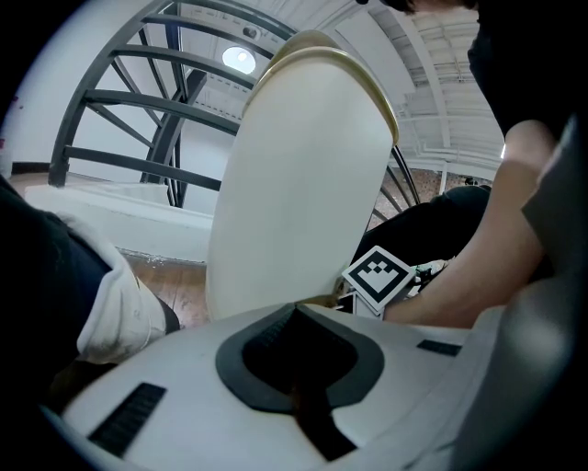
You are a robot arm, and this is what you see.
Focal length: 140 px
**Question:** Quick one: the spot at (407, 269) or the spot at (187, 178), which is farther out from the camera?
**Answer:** The spot at (187, 178).

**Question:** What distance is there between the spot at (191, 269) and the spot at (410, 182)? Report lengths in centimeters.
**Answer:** 210.3 cm.

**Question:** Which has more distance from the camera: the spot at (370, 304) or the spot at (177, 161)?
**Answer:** The spot at (177, 161).

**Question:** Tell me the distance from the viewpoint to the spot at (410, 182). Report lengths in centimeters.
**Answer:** 135.2 cm.

